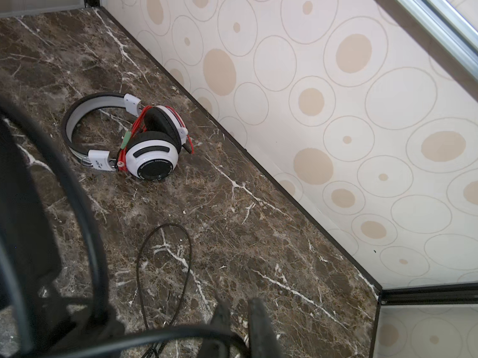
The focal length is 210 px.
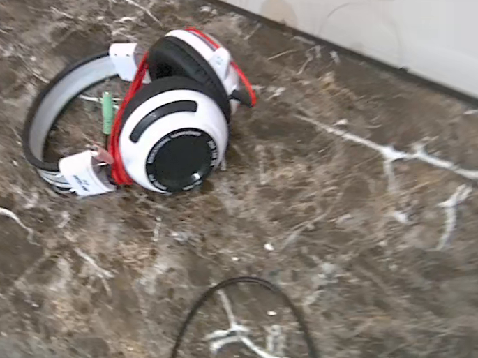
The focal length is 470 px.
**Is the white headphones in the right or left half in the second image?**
left

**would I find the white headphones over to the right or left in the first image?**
left

